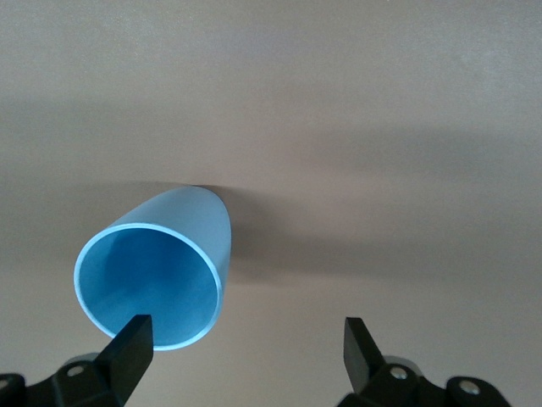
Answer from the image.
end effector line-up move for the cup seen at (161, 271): 69 millimeters to the left; 4 millimeters up
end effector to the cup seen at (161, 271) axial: 72 millimeters
